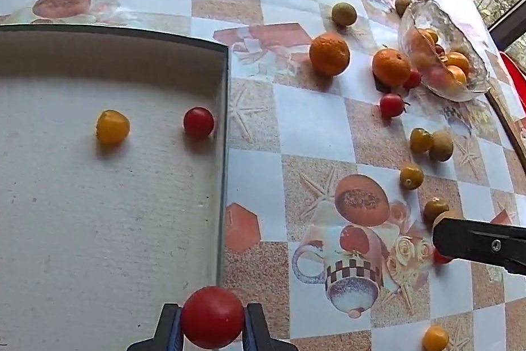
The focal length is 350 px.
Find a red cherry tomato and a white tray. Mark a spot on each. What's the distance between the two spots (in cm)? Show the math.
Red cherry tomato: pixel (214, 311), depth ≈ 11.1 cm
White tray: pixel (85, 237), depth ≈ 19.4 cm
Difference in the image plane ≈ 7.7 cm
Depth difference = 19.4 - 11.1 = 8.3 cm
Total distance = √(difference in the image plane² + depth difference²) = √(7.7² + 8.3²) = 11.3 cm
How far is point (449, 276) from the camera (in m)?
0.25
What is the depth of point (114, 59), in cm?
22.2
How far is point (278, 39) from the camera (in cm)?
27.0
